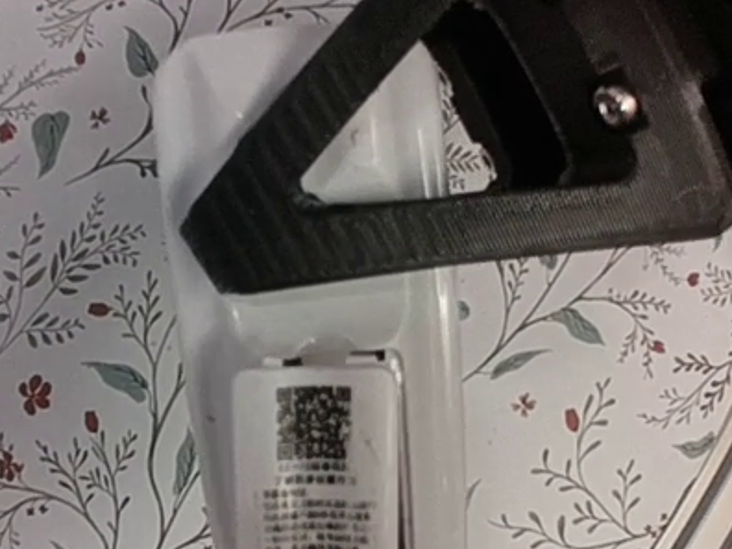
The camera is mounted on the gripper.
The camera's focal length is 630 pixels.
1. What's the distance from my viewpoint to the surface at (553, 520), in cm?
26.8 centimetres
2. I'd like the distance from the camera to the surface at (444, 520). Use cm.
10.2 centimetres
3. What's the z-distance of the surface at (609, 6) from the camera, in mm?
80 millimetres
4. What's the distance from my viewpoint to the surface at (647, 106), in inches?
3.2 inches
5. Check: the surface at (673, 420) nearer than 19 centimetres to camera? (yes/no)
no
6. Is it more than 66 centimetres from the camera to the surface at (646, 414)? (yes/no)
no
